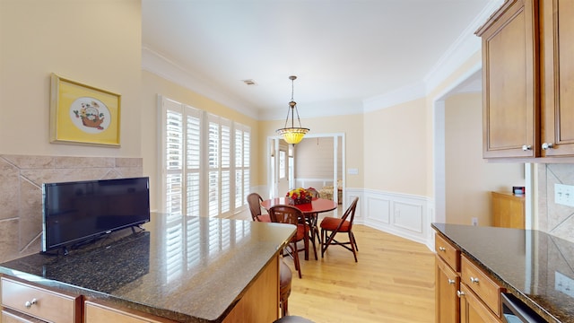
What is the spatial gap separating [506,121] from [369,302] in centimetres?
186

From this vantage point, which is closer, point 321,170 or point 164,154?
point 164,154

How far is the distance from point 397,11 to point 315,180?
6.78 meters

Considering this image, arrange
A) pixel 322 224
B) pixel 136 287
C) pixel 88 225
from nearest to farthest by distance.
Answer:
pixel 136 287 < pixel 88 225 < pixel 322 224

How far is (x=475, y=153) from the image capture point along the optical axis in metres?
3.48

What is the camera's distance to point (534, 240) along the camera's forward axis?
1334 millimetres

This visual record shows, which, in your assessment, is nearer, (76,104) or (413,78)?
(76,104)

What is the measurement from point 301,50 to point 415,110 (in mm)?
2390

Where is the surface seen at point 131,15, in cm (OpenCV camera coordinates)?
(-111, -104, 161)

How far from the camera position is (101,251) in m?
1.13

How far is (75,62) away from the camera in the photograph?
1303 millimetres

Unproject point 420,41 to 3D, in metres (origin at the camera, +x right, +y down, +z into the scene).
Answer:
(1.46, -1.31, 2.49)

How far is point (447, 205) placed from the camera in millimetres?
3498

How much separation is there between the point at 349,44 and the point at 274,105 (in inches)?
109

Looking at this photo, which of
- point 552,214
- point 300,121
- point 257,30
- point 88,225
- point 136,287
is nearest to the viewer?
point 136,287

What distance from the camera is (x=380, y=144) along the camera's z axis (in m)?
4.45

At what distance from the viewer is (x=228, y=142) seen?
421 cm

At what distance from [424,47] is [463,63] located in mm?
445

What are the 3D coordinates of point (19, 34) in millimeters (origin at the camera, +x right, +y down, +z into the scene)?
(-1272, -603, 1079)

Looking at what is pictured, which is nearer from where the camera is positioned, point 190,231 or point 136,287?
point 136,287

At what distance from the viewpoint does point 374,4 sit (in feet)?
6.18

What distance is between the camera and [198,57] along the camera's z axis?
2.83 m

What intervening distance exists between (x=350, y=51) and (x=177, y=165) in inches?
103
